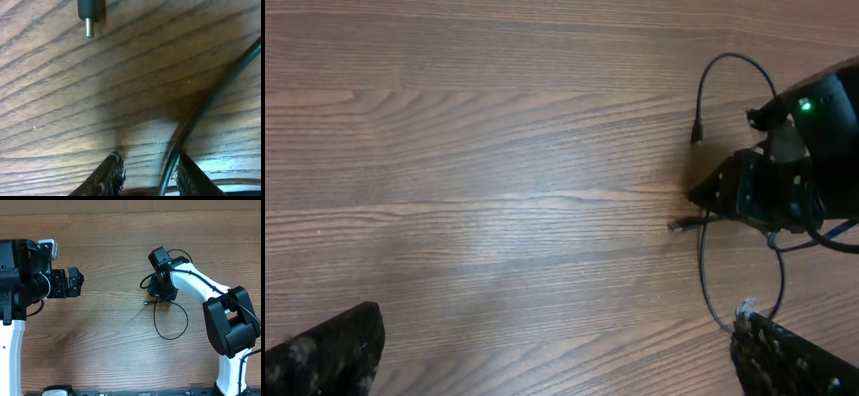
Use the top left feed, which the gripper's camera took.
**Question:** For alignment with the silver-tipped plug at (90,17), would you move the gripper left or right?
**Answer:** left

**Question:** up or down in the cam view to aim at the silver-tipped plug at (90,17)
**Answer:** up

